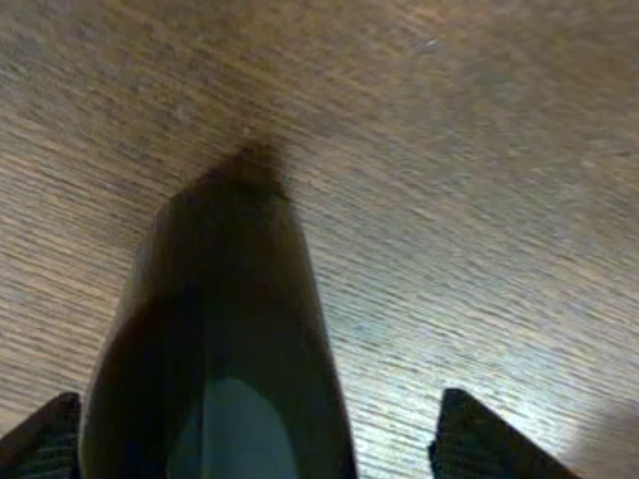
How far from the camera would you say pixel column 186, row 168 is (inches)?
4.7 in
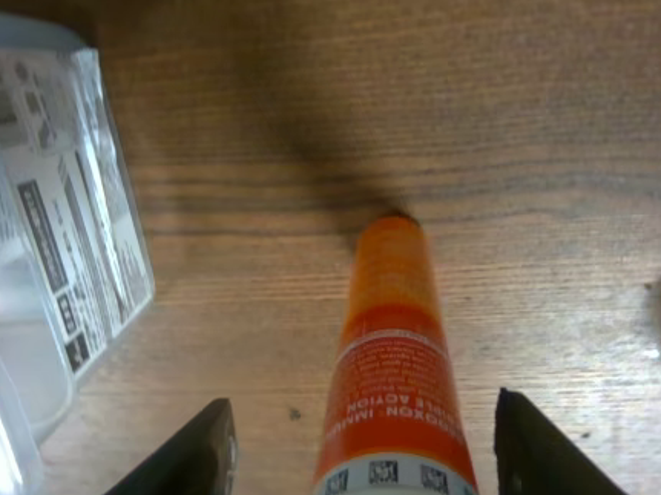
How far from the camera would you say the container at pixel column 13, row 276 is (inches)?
4.8 in
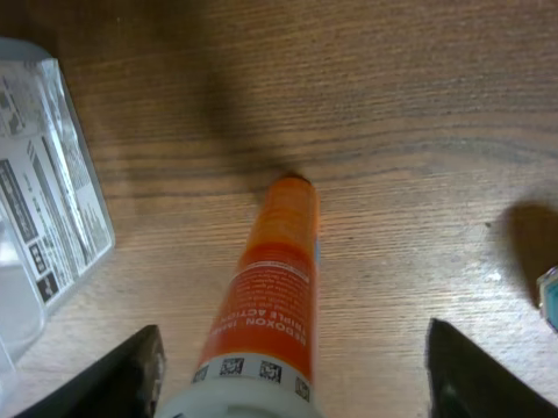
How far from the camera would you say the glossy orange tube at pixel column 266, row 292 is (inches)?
3.7 in
